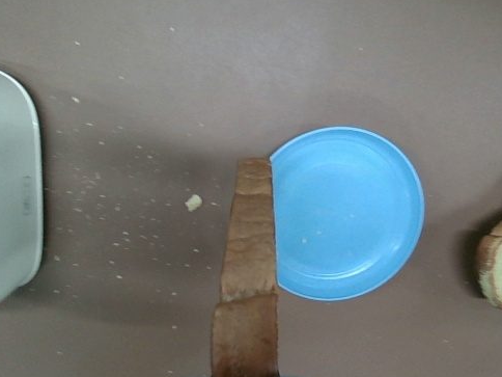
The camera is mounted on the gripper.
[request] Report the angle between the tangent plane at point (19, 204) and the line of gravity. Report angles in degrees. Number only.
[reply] 1
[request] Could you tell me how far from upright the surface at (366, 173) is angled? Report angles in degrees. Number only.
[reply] 86
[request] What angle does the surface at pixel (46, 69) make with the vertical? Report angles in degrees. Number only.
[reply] 90
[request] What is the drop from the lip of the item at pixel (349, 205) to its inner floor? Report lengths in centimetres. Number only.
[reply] 1.4
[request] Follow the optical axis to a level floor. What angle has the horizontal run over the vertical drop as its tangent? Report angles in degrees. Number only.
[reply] 13
